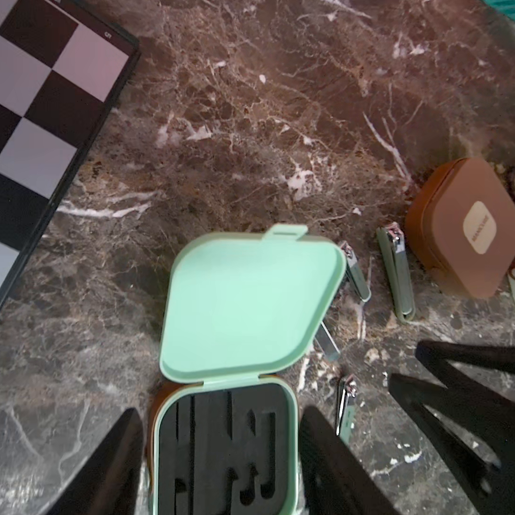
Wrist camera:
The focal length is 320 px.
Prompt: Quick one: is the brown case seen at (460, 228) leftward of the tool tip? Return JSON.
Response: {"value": false}

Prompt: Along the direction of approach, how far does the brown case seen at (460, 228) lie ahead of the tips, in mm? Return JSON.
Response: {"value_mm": 204}

